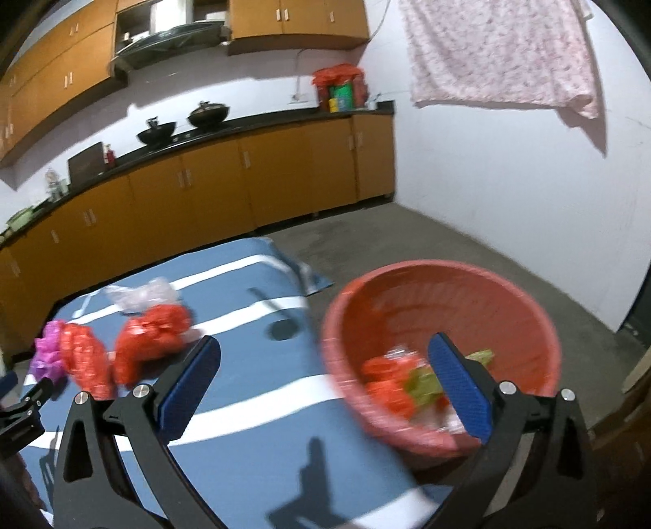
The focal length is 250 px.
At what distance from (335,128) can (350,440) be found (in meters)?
1.756

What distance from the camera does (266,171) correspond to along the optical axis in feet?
4.967

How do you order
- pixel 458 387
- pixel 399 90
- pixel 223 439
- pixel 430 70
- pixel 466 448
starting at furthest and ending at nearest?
1. pixel 399 90
2. pixel 430 70
3. pixel 223 439
4. pixel 466 448
5. pixel 458 387

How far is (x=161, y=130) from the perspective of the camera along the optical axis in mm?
1219

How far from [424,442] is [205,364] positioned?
160 millimetres

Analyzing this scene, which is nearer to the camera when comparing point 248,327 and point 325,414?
point 325,414

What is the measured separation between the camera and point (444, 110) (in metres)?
1.207

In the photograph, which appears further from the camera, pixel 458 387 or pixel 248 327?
pixel 248 327

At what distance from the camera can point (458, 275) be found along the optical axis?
0.340 meters

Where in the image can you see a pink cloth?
[501, 53]

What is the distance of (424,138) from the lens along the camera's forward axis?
1.467m

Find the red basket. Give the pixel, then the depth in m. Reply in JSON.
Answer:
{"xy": [440, 309], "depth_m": 0.375}

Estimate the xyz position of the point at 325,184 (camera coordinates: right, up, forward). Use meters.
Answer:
(0.000, 0.573, 1.727)

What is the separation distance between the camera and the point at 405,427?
0.508ft

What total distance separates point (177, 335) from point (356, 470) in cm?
22.3

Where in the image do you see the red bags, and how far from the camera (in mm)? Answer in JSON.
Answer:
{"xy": [134, 350], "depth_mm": 197}

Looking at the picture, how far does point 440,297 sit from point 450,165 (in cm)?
135.2

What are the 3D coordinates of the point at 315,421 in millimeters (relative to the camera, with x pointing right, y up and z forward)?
(-8, -126, 173)

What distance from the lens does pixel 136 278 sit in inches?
16.05

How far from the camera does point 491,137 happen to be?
3.285ft
